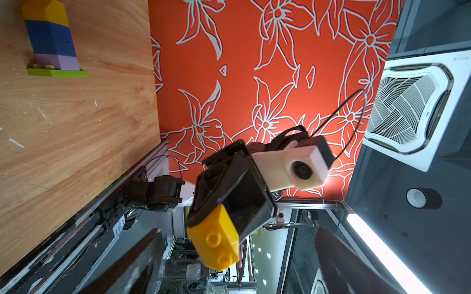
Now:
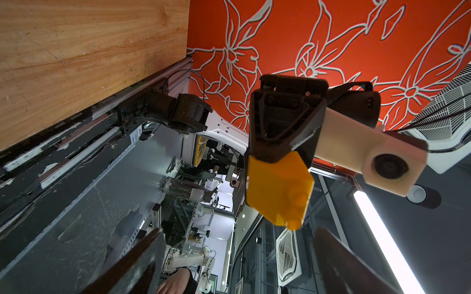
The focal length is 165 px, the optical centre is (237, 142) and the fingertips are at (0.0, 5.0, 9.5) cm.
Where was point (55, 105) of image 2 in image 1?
[43, 225]
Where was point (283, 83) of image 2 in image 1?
[214, 158]
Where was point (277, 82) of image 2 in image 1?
[209, 161]
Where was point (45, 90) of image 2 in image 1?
[36, 216]
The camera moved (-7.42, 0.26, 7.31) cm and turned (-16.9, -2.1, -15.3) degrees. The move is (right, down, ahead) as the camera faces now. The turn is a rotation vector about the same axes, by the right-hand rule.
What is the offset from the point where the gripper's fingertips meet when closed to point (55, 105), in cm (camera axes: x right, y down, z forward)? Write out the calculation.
Match in image 1: (43, 225)
Lens distortion: small, but non-square pixels can throw off triangulation
Depth by eye ≈ 20.5 cm
Right of the camera ≈ -22.8 cm
Down from the camera ≈ -4.3 cm
Offset = (right, down, depth) - fingertips = (-22.8, -4.3, 20.5) - (0.0, 5.0, 9.5) = (-22.8, -9.3, 11.0) cm
Between the fingers? no
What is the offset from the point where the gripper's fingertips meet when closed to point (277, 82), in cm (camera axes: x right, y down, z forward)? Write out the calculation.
Match in image 1: (209, 161)
Lens distortion: small
With the camera's turn undone = (209, 161) rotated by (16.9, 2.1, 15.3) degrees = (217, 105)
Disparity in x = 217 - 277 = -60 px
Pixels from centre = 217 - 237 = -20 px
Depth = (focal length * move right - pixels from centre * move ahead) / disparity = (165 * (-7.42) - (-20) * 7.31) / (-60) = (-1224.3 - (-146.2)) / (-60) = -1078.1 / (-60) = 18.0 cm
Right of the camera ≈ 4.2 cm
Down from the camera ≈ -6.2 cm
Offset = (right, down, depth) - fingertips = (4.2, -6.2, 18.0) - (0.0, 5.0, 9.5) = (4.2, -11.2, 8.5) cm
Between the fingers? no
